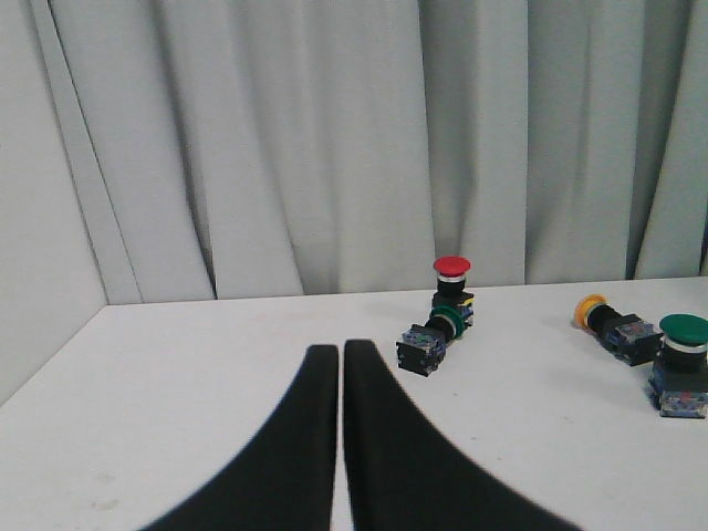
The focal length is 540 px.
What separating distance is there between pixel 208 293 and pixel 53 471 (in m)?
0.296

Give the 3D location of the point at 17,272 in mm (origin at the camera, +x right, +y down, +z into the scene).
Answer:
(-346, 33, 563)

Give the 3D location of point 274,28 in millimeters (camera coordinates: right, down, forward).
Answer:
(-85, -230, 589)

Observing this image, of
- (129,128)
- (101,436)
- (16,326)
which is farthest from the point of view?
(129,128)

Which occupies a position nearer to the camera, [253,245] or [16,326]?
[16,326]

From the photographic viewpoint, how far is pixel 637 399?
1.499 ft

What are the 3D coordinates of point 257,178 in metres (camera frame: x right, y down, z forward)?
(-0.113, -0.073, 0.637)

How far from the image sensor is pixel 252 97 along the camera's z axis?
1.990ft

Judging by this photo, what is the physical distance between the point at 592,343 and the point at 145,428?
0.429m

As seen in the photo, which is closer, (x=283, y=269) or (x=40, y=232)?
(x=40, y=232)

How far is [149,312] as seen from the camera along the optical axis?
0.691 metres

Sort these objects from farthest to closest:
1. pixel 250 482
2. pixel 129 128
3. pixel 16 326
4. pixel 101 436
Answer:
1. pixel 129 128
2. pixel 16 326
3. pixel 101 436
4. pixel 250 482

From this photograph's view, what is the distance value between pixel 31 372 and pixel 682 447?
24.06 inches

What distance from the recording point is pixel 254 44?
59.2 centimetres

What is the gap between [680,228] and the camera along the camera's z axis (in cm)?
64.4

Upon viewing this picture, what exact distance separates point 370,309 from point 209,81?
0.315m

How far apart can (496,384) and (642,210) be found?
310 mm

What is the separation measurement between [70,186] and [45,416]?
0.271m

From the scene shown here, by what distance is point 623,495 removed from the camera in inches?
14.58

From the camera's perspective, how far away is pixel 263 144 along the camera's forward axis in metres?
0.629

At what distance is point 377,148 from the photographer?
0.615 metres

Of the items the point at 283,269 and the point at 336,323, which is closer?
the point at 336,323

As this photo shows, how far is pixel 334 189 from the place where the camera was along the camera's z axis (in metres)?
0.649
